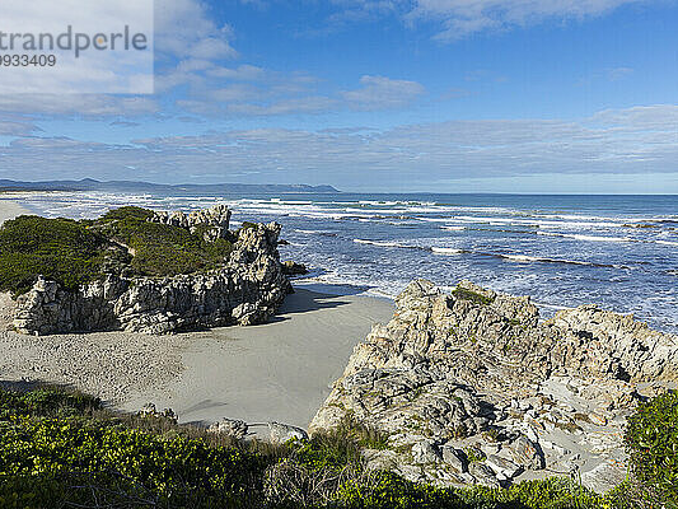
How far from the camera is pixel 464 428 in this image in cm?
807

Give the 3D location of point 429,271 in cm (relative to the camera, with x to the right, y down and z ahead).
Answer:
(596, 114, 2896)

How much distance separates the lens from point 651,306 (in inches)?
804

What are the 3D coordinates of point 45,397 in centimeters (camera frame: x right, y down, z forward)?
(-623, 304, 939)

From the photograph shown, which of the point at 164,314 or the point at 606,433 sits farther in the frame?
the point at 164,314

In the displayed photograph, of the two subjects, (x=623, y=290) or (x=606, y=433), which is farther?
(x=623, y=290)

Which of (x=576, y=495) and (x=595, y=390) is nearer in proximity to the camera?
(x=576, y=495)

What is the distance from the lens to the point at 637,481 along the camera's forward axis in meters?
5.72

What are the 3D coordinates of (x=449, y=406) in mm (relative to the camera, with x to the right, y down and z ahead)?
(2109, 2898, 8353)

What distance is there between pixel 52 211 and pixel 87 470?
71594mm

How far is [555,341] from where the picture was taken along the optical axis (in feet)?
35.6

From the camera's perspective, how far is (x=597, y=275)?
1082 inches

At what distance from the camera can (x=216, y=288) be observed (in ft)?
59.1

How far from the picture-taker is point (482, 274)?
2797cm

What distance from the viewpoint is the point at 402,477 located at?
20.3 feet

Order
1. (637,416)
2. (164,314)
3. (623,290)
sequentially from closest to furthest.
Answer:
(637,416) → (164,314) → (623,290)

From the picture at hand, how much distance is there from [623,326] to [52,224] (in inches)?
999

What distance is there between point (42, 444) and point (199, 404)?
6.07 meters

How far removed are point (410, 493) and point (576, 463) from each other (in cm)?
375

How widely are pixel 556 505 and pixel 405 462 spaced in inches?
90.2

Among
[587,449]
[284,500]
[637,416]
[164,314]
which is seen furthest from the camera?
[164,314]

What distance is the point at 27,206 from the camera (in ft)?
247

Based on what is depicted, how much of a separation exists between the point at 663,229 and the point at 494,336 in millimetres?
58144
